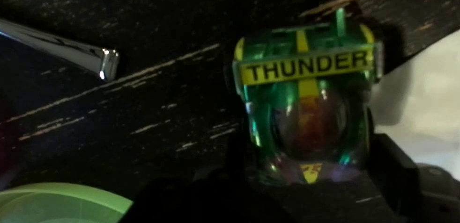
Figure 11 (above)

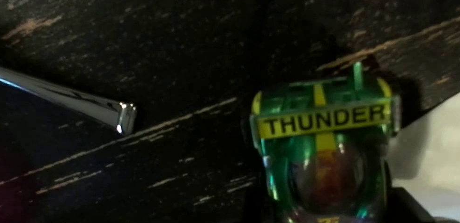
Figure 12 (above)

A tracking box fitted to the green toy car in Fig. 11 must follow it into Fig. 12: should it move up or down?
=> down
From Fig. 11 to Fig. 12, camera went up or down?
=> up
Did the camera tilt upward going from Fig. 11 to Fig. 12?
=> yes
